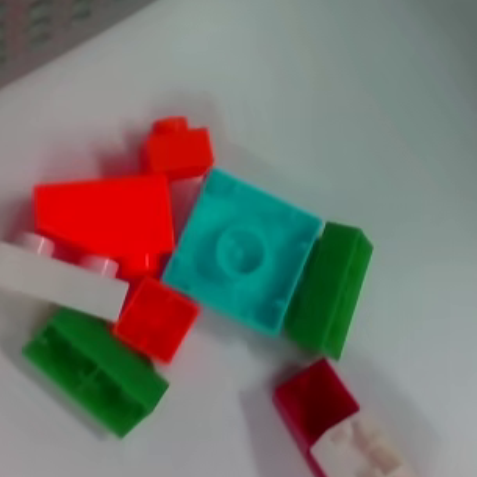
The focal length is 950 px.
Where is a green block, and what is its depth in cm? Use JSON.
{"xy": [113, 383], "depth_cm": 22.3}
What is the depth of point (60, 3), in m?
0.19
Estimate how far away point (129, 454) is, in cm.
22.7
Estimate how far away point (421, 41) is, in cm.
26.7
